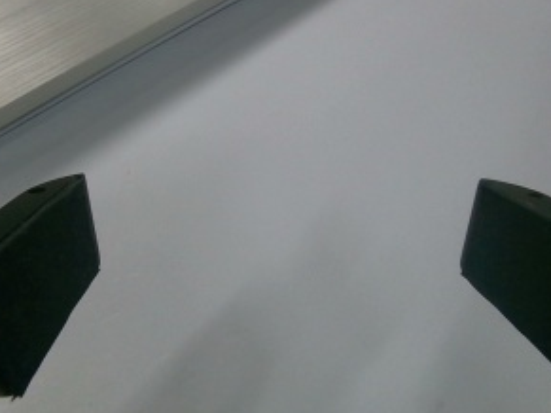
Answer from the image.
| lens-to-spot at x=133, y=163 distance | 187 mm |
| sensor-to-spot at x=279, y=148 distance | 197 mm |
| farther item, the spot at x=93, y=269 vs the spot at x=502, y=404 | the spot at x=502, y=404 |
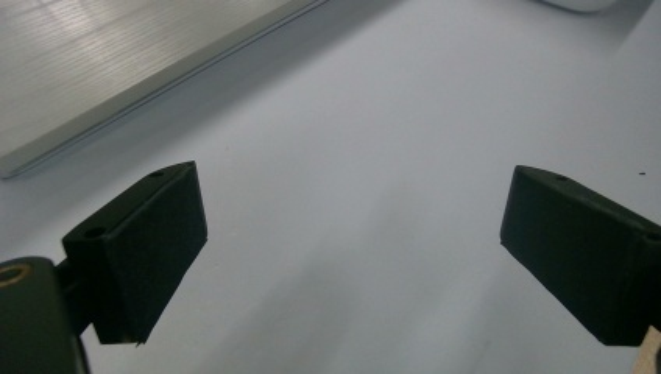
| lens-to-spot at x=432, y=320 distance | 137 mm |
| sensor-to-spot at x=395, y=128 distance | 194 mm |
| farther item, the spot at x=547, y=215 vs the spot at x=431, y=92 | the spot at x=431, y=92 |
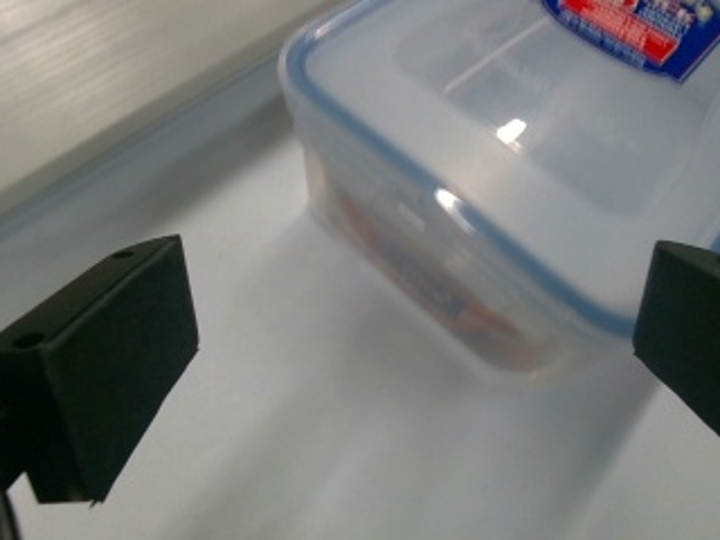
| lens-to-spot at x=358, y=421 distance | 153 mm |
| sensor-to-spot at x=244, y=160 distance | 199 mm |
| farther item, the spot at x=385, y=284 vs the spot at x=356, y=466 | the spot at x=385, y=284 |
